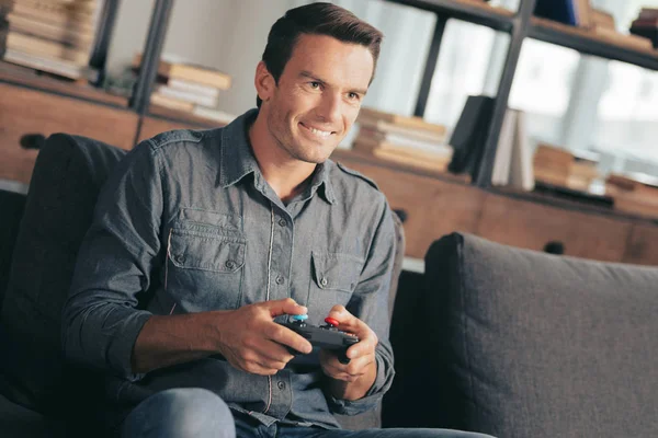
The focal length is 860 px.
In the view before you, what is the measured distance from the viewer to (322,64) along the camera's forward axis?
1.39 metres

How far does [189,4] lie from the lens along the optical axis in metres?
3.31

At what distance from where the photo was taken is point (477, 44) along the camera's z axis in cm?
358

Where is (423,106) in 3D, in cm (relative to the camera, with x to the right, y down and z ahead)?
(31, -36, 278)

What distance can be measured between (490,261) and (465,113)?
1225 mm

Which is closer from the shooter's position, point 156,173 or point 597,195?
point 156,173

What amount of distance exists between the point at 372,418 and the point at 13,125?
50.5 inches

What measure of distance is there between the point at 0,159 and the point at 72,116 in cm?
21

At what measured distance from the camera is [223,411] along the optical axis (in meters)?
1.00

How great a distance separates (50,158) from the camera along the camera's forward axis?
1.41 m

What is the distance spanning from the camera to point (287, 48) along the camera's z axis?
1428mm

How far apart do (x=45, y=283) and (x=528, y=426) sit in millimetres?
826

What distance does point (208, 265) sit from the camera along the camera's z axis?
1.31 m

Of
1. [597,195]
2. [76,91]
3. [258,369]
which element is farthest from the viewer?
[597,195]

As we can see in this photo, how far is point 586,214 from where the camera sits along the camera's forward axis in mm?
2787

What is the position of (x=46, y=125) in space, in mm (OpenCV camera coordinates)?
(-734, -244, 2244)

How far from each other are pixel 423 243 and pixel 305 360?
133 cm

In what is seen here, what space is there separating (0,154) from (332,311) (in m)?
1.33

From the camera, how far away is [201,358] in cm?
127

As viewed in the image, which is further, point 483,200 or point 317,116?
point 483,200

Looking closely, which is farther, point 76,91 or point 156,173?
point 76,91

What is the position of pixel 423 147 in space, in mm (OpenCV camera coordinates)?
(291, -220, 2646)

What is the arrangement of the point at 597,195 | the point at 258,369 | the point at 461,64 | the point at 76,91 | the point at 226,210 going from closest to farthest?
the point at 258,369 → the point at 226,210 → the point at 76,91 → the point at 597,195 → the point at 461,64
